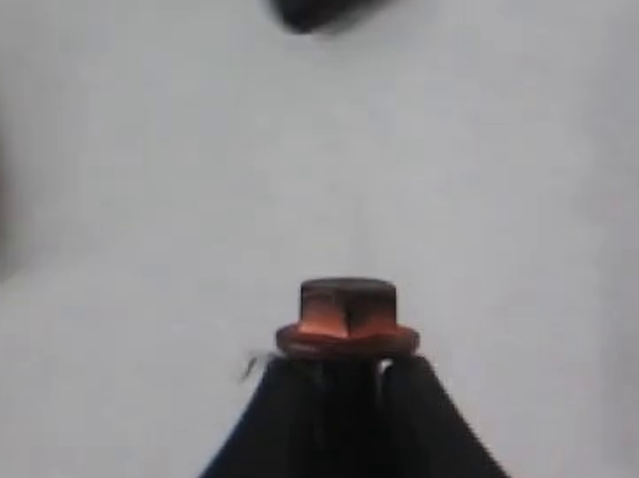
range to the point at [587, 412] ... 6.7 inches
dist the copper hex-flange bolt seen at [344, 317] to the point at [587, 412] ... 3.2 inches
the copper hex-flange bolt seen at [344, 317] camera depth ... 4.3 inches
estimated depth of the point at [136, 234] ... 9.3 inches
